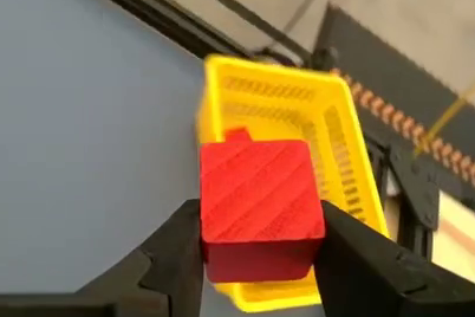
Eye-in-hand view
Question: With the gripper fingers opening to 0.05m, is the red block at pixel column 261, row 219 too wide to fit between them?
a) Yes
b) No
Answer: b)

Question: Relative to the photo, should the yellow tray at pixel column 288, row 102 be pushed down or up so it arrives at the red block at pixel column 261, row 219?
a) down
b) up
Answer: a)

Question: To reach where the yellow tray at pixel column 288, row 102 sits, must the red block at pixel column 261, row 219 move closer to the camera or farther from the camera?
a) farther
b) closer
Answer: a)

